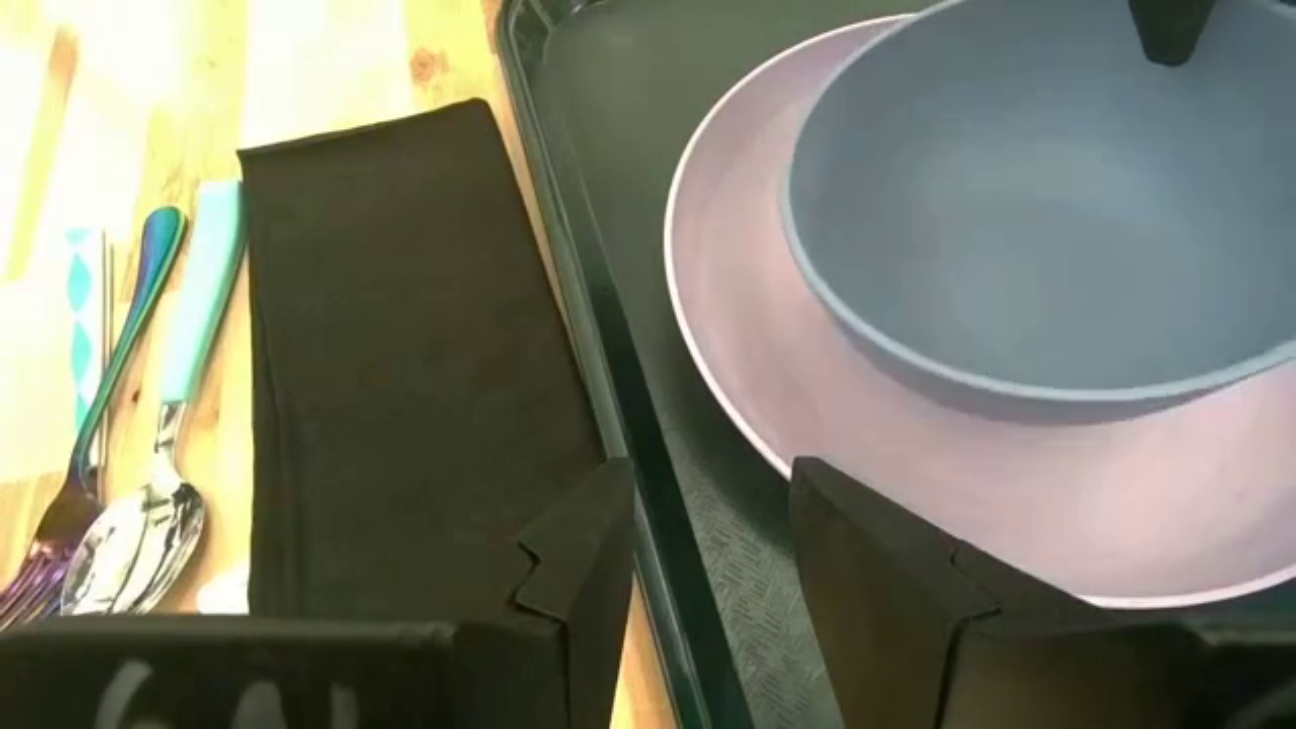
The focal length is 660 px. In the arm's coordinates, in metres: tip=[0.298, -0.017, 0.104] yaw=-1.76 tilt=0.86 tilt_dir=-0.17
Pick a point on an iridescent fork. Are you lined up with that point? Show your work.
Iridescent fork: pixel (61, 533)
Going straight down, the gripper lands at: (690, 608)
Error right in the picture ~ -0.221 m
Error up in the picture ~ 0.024 m
Picture right, in the arm's axes = (cos(yaw), sin(yaw)) = (cos(-1.76), sin(-1.76)) = (-0.188, -0.982)
Picture up, in the arm's axes = (-sin(yaw), cos(yaw)) = (0.982, -0.188)
Move = error right * picture right + error up * picture up = -0.221 * (-0.188, -0.982) + 0.024 * (0.982, -0.188) = (0.065, 0.213) m
Target = tip + move = (0.298, -0.017) + (0.065, 0.213) = (0.363, 0.196) m
Length of the move = sqrt(0.065**2 + 0.213**2) = 0.223 m
Lined up (within 0.02 m)? 0.223 >= 0.02, so no
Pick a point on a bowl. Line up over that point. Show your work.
Bowl: pixel (1041, 189)
Going straight down, the gripper lands at: (690, 608)
Error right in the picture ~ 0.127 m
Error up in the picture ~ 0.133 m
Picture right, in the arm's axes = (cos(yaw), sin(yaw)) = (cos(-1.76), sin(-1.76)) = (-0.188, -0.982)
Picture up, in the arm's axes = (-sin(yaw), cos(yaw)) = (0.982, -0.188)
Move = error right * picture right + error up * picture up = 0.127 * (-0.188, -0.982) + 0.133 * (0.982, -0.188) = (0.107, -0.150) m
Target = tip + move = (0.298, -0.017) + (0.107, -0.150) = (0.405, -0.167) m
Length of the move = sqrt(0.107**2 + (-0.150)**2) = 0.184 m
Already lined up (within 0.02 m)? 0.184 >= 0.02, so no
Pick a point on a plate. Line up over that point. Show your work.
Plate: pixel (1137, 507)
Going straight down, the gripper lands at: (690, 608)
Error right in the picture ~ 0.151 m
Error up in the picture ~ 0.030 m
Picture right, in the arm's axes = (cos(yaw), sin(yaw)) = (cos(-1.76), sin(-1.76)) = (-0.188, -0.982)
Picture up, in the arm's axes = (-sin(yaw), cos(yaw)) = (0.982, -0.188)
Move = error right * picture right + error up * picture up = 0.151 * (-0.188, -0.982) + 0.030 * (0.982, -0.188) = (0.001, -0.154) m
Target = tip + move = (0.298, -0.017) + (0.001, -0.154) = (0.299, -0.171) m
Length of the move = sqrt(0.001**2 + (-0.154)**2) = 0.154 m
Already lined up (within 0.02 m)? 0.154 >= 0.02, so no
